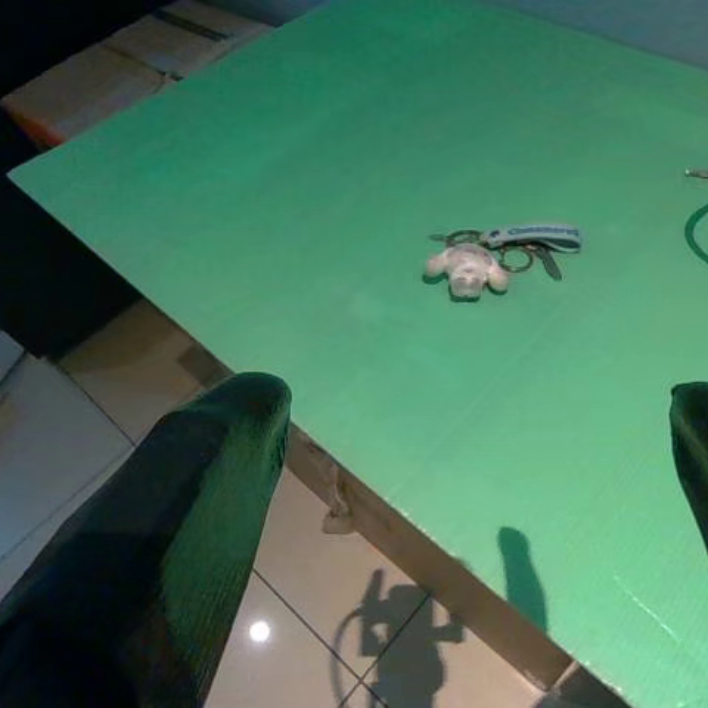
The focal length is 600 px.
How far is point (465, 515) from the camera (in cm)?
28.7
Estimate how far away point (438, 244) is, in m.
0.390
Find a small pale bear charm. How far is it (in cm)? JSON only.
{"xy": [472, 269], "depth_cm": 35.4}
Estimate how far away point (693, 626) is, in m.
0.256
